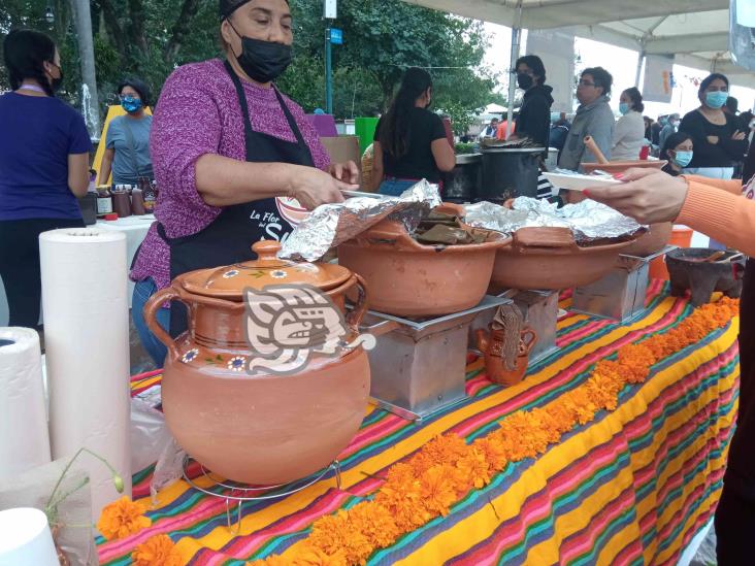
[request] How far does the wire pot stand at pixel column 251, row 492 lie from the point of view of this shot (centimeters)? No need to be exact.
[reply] 114
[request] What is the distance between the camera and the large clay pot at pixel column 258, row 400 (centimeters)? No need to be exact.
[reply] 101
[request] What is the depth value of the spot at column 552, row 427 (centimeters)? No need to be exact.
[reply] 137
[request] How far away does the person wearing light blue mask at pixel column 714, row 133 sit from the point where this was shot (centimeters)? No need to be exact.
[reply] 441
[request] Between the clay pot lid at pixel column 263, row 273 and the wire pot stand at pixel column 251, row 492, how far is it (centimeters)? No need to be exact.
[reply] 29
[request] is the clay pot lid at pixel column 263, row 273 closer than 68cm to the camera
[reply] no
